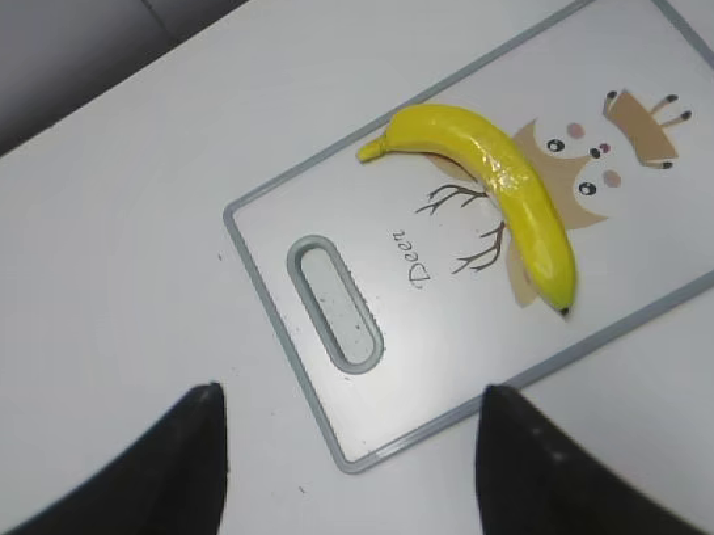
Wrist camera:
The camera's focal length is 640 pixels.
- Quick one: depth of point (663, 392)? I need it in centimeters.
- Roughly 41.8 centimeters
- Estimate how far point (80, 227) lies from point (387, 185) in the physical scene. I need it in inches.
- Roughly 9.9 inches
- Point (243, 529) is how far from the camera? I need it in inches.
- Roughly 17.2 inches
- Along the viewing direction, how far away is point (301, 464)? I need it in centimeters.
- Roughly 44.1 centimeters
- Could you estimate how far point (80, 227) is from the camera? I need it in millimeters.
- Roughly 517 millimeters
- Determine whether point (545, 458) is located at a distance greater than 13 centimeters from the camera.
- No
